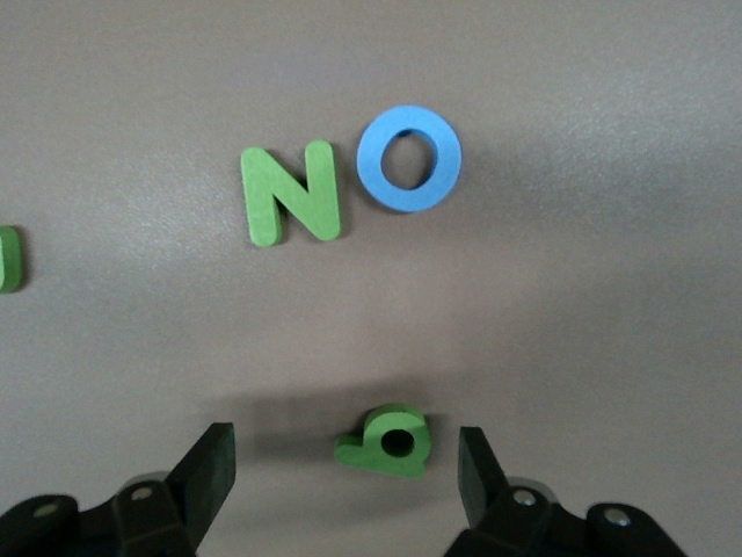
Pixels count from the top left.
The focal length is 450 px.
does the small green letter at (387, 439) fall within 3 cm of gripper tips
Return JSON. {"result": true}
